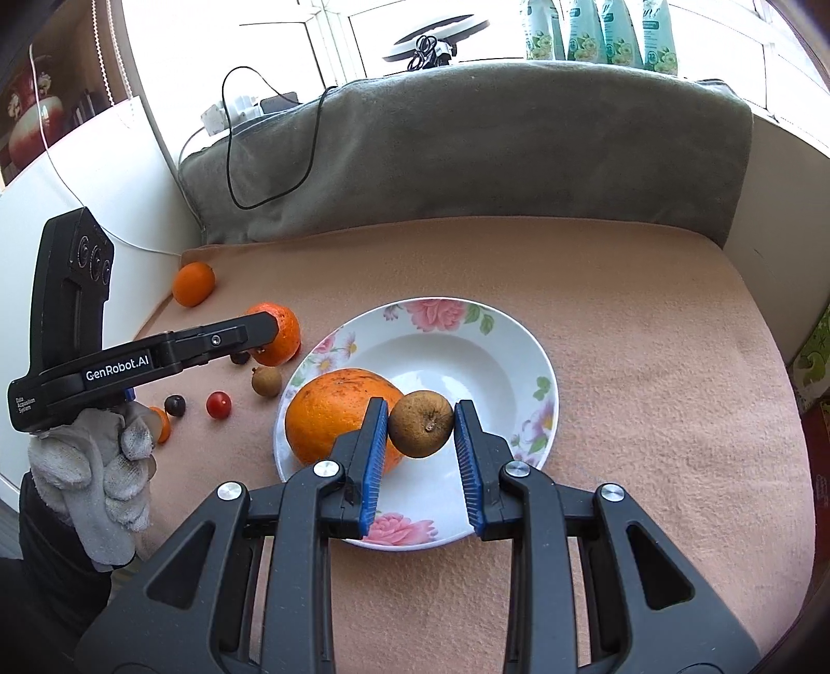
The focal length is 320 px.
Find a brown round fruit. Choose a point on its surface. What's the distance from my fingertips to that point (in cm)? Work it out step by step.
Where the fingertips would meet: at (419, 415), depth ≈ 12.9 cm
Brown round fruit: at (422, 415), depth ≈ 11.4 cm
Forward = object depth − fingertip depth = 11.4 − 12.9 = -1.5 cm
Right of the fingertips ≈ 0.1 cm
Down from the fingertips ≈ -0.4 cm
Distance = √(forward² + right² + down²) = √((-1.5)² + 0.1² + (-0.4)²) = 1.6 cm
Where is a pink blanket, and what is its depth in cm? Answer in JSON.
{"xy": [678, 406], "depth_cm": 15.9}
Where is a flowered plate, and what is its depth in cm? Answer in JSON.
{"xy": [459, 349], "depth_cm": 22.9}
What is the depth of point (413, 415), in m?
0.115
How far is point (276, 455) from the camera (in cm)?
17.6
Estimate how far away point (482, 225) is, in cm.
34.4
